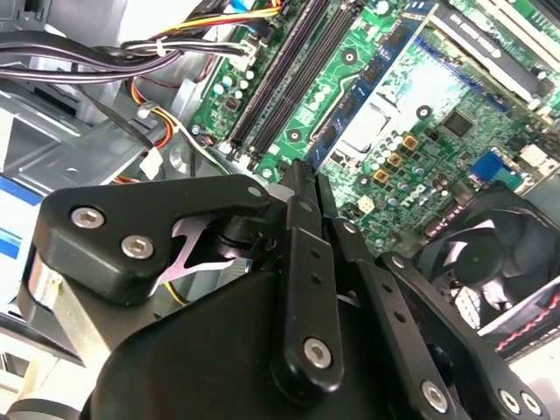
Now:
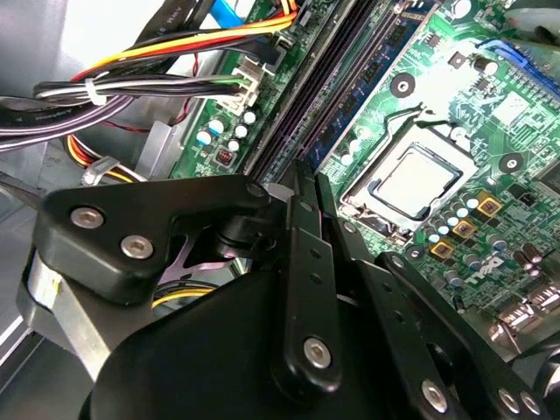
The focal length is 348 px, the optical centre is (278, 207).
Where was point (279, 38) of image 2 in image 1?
[270, 23]
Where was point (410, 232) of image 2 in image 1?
[359, 162]
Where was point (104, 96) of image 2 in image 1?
[165, 50]
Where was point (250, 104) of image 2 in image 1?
[251, 64]
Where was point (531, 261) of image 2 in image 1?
[442, 184]
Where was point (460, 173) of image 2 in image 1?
[389, 118]
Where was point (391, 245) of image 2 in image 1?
[347, 174]
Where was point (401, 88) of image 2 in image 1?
[348, 59]
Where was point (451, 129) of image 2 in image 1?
[383, 86]
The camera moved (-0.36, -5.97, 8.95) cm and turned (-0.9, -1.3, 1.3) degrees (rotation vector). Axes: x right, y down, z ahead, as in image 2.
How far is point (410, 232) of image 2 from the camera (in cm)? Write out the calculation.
Same point in image 1: (359, 162)
Lens distortion: small
With the camera's turn undone = (359, 162) rotated by (0.9, 1.3, -1.3) degrees = (366, 154)
Parallax in y = 154 − 232 = -78 px
Pixels from centre = 154 − 207 = -53 px
Depth = (focal length × move down − pixels from centre × move ahead) / parallax = (348 × (-5.97) − (-53) × 8.95) / (-78) = (-2077.56 − (-474.35)) / (-78) = -1603.21 / (-78) = 20.6 cm
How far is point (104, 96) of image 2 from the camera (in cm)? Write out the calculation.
Same point in image 1: (165, 50)
Lens distortion: small
With the camera's turn undone = (165, 50) rotated by (0.9, 1.3, -1.3) degrees = (169, 47)
Parallax in x = 169 − 104 = 65 px
Pixels from centre = 169 − 278 = -109 px
Depth = (focal length × move right − pixels from centre × move ahead) / parallax = (348 × (-0.36) − (-109) × 8.95) / 65 = (-125.28 − (-975.55)) / 65 = 850.27 / 65 = 13.1 cm
